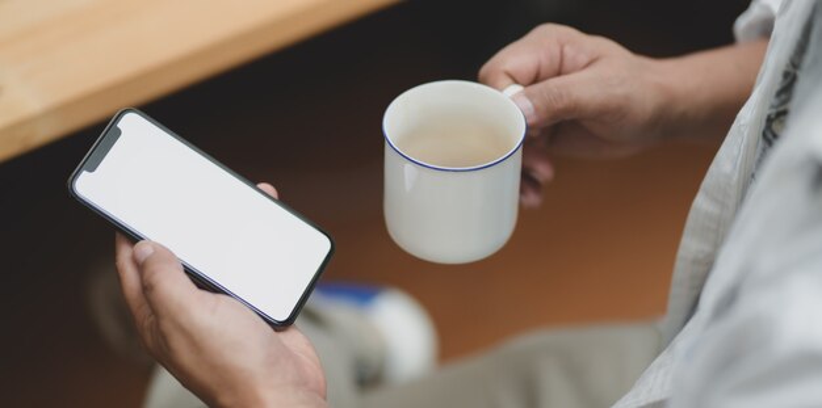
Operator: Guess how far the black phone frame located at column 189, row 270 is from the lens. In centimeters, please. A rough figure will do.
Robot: Around 76 cm.
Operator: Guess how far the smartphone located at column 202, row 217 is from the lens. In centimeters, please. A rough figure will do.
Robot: Around 77 cm.
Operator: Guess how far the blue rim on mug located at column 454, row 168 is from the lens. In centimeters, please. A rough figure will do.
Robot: Around 74 cm.
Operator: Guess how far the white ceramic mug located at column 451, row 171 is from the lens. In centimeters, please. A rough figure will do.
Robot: Around 74 cm.
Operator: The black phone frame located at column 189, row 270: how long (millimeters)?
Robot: Around 138 mm.
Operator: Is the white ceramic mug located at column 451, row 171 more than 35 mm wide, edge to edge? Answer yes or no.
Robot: Yes.
